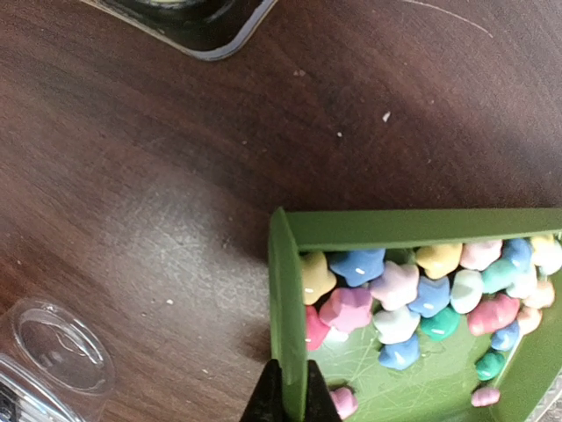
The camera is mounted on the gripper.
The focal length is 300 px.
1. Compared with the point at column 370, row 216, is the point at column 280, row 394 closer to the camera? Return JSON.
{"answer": true}
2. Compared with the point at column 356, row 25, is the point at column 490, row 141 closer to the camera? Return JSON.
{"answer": false}
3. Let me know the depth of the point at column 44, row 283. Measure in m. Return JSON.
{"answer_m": 0.118}
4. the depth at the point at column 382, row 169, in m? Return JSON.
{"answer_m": 0.119}
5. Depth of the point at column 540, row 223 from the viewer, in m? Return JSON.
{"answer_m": 0.113}
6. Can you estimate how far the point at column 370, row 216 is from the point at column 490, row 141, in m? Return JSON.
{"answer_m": 0.078}
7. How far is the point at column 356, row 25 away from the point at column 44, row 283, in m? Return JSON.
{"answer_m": 0.193}
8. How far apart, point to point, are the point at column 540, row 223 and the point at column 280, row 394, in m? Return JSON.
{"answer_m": 0.144}
